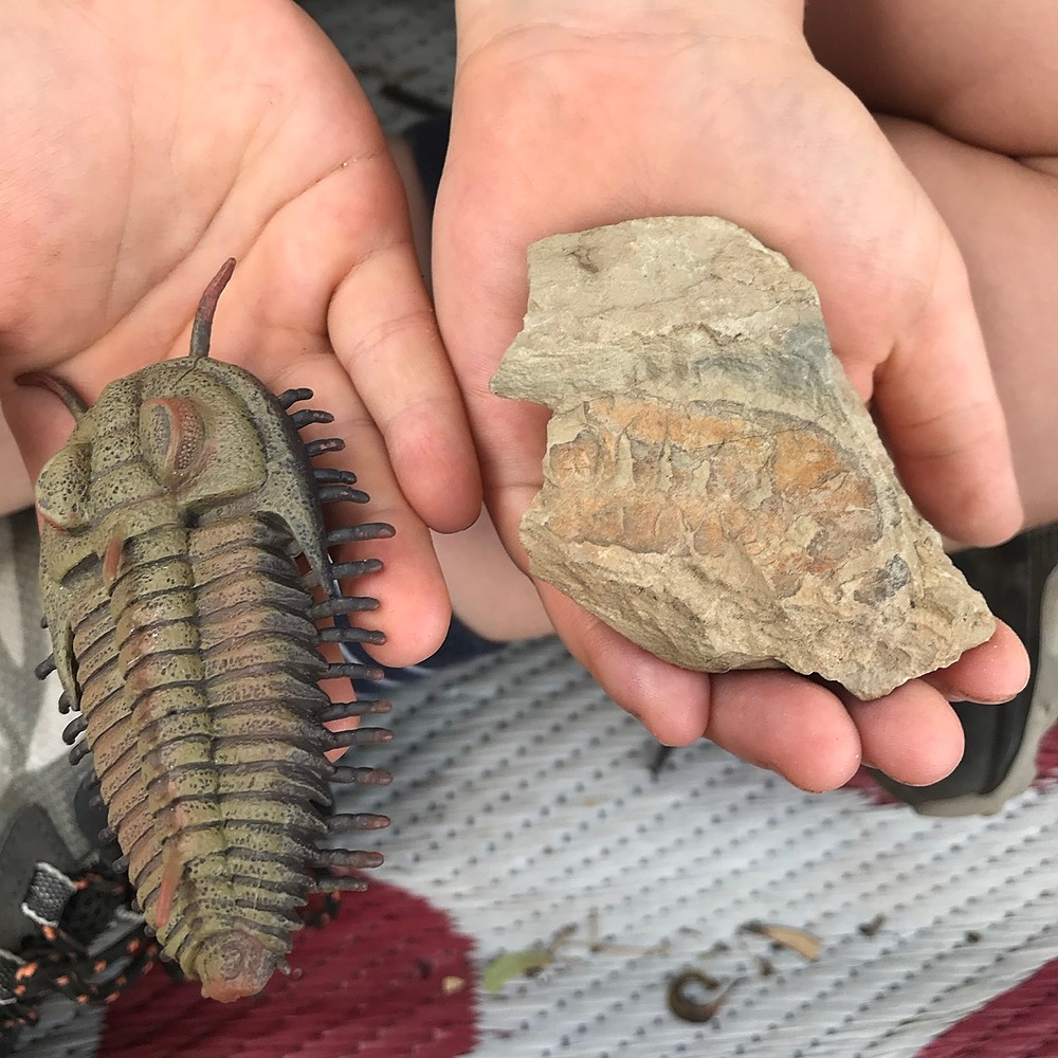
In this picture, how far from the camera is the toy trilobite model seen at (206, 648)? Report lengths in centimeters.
approx. 24.1 cm
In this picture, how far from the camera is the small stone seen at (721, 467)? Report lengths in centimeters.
approx. 23.8 cm
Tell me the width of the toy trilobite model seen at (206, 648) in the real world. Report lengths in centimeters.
approx. 5.2 cm
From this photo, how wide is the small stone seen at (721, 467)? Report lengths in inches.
approx. 2.1 in
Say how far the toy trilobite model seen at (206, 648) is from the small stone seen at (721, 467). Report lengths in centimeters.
approx. 8.3 cm
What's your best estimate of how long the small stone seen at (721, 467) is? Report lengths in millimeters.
approx. 85 mm
